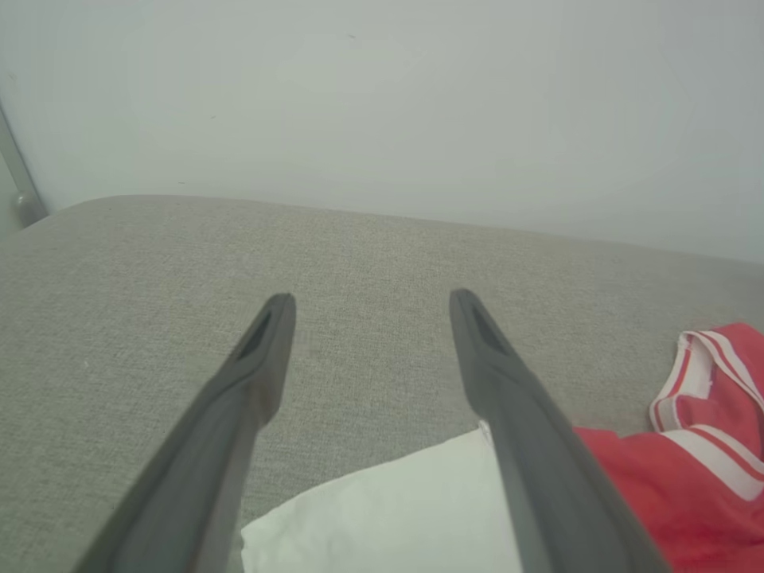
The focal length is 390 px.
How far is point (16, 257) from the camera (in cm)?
32.2
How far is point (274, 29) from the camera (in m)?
0.496
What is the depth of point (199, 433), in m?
0.064
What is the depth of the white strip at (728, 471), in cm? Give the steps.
True size ≈ 4.5 cm
Endpoints: (674, 430), (758, 494)
Size in pixels = √((758 - 674)² + (494 - 430)²) = 106 px
Depth = focal length × true size / size in pixels = 390 × 4.5 / 106 = 16.6 cm
